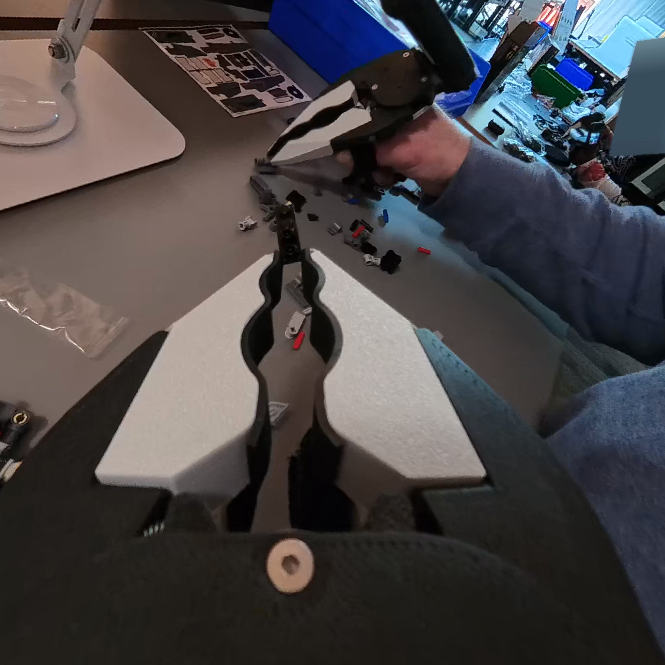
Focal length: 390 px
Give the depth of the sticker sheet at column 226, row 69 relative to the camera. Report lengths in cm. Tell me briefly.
Its depth is about 42.7 cm.
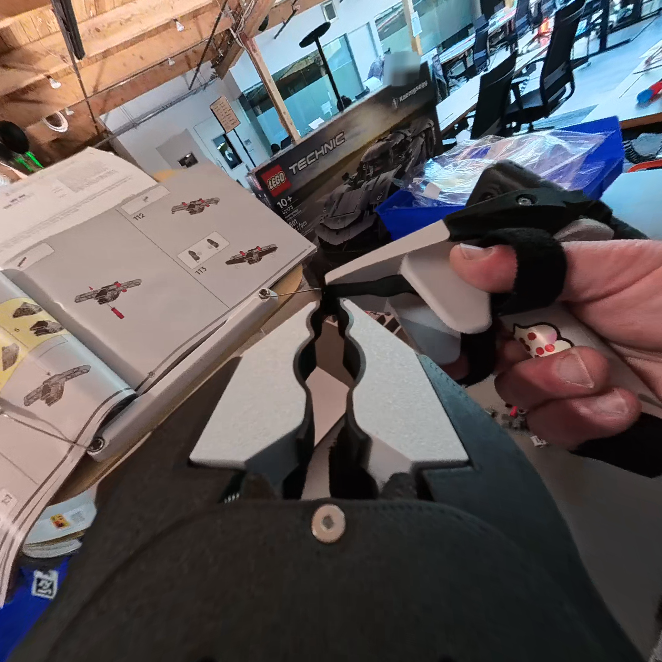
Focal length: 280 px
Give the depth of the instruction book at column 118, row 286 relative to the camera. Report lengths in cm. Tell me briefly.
Its depth is about 27.5 cm.
